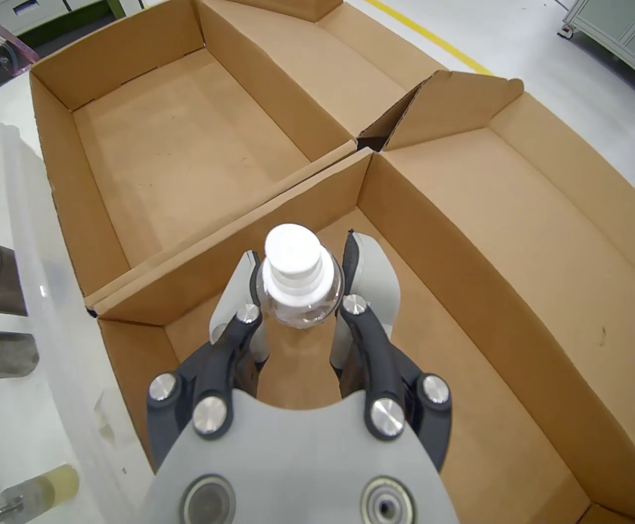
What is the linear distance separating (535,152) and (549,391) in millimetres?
245

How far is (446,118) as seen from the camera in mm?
190

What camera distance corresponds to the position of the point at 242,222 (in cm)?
15.2

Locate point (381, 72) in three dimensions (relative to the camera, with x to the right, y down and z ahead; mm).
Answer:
(100, -254, 322)

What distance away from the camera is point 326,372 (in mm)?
178

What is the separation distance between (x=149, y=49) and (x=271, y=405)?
0.430m

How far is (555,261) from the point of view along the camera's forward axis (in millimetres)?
160

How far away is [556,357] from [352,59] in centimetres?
39.4

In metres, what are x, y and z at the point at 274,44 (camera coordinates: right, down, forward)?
(-0.036, -0.210, 0.229)

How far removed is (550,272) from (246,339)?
0.201 metres

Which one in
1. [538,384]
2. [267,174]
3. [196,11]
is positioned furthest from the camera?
[196,11]

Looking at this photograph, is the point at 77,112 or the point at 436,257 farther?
the point at 77,112

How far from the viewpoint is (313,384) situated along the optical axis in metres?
0.176

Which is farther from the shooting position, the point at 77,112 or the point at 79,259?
the point at 77,112

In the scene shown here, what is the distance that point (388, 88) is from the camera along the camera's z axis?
298 millimetres

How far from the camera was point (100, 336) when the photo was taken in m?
0.128

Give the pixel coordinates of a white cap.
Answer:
[293, 275]

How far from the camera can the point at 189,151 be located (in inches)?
9.97
